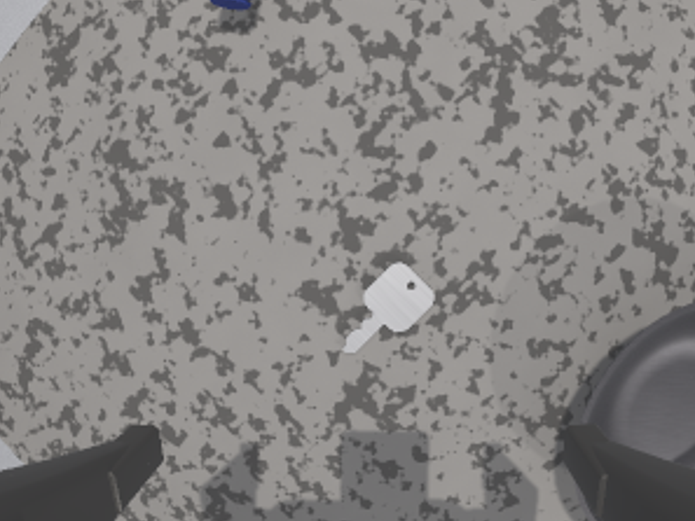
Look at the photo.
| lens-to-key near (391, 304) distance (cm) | 26.6 |
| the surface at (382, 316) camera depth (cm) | 26.7 |
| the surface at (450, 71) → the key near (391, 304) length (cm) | 11.3 |
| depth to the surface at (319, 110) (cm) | 25.9 |
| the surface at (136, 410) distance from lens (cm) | 28.5 |
